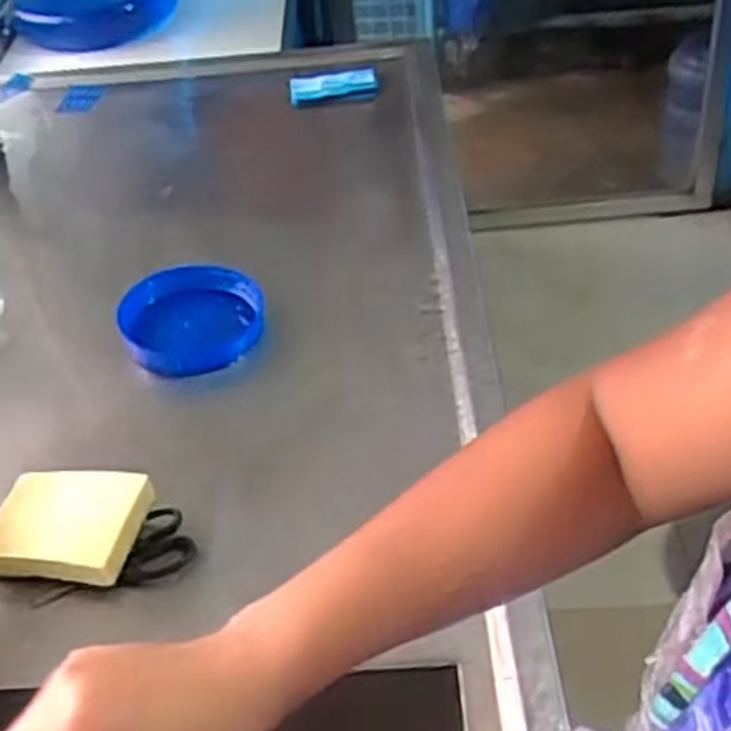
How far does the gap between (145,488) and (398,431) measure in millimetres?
197

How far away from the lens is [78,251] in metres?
1.12

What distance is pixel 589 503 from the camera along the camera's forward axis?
0.46 metres

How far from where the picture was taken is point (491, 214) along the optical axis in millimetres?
2438

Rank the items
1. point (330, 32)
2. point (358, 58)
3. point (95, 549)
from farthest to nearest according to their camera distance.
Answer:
point (330, 32) → point (358, 58) → point (95, 549)

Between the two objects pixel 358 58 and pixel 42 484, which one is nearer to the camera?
pixel 42 484

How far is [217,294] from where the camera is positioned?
884 millimetres

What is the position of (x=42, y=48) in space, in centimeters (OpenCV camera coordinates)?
(-45.4, -44.5, 135.2)

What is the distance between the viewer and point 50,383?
865 mm

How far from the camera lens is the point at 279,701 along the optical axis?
413 mm

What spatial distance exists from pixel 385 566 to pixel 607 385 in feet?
0.44

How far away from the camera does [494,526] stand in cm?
44.5

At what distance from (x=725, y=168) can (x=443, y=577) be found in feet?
7.39

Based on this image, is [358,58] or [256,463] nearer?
[256,463]

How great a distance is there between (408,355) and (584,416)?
1.191ft

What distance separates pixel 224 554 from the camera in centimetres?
68.7

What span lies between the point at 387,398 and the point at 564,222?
181.5cm

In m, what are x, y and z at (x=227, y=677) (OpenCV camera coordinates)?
(-0.056, 0.126, 0.402)

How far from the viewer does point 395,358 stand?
0.81 metres

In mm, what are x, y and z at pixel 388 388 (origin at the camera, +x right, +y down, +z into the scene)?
(19, 19, 790)

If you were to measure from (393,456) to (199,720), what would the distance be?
0.37 m

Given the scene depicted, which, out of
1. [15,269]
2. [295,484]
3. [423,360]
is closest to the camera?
[295,484]

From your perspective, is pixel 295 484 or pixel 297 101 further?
pixel 297 101
